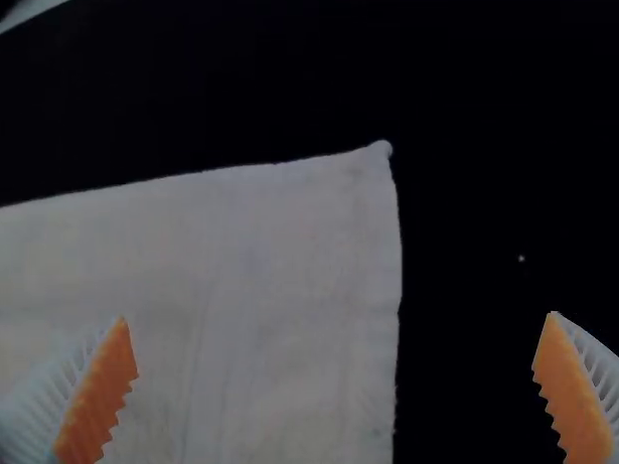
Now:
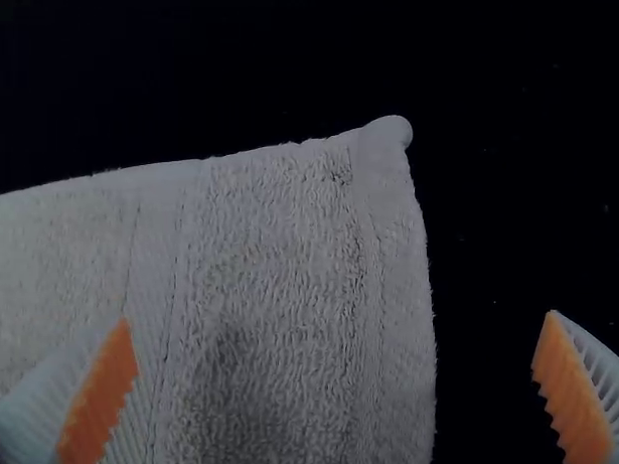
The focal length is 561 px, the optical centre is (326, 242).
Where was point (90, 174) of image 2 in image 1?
[197, 171]
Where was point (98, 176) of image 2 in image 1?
[204, 172]
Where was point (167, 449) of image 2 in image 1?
[251, 315]
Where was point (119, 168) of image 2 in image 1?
[218, 168]
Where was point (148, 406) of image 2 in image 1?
[240, 293]
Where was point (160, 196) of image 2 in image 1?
[248, 183]
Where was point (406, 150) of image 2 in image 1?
[389, 158]
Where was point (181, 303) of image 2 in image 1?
[263, 237]
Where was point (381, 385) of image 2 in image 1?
[374, 272]
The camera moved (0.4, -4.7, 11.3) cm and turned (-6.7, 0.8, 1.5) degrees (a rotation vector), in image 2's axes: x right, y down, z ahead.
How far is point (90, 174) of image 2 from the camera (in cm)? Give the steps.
Same point in image 1: (197, 171)
Lens distortion: too large to triangulate
Depth ≈ 17.0 cm
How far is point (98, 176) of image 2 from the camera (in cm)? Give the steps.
Same point in image 1: (204, 172)
Lens distortion: too large to triangulate
Depth ≈ 16.7 cm
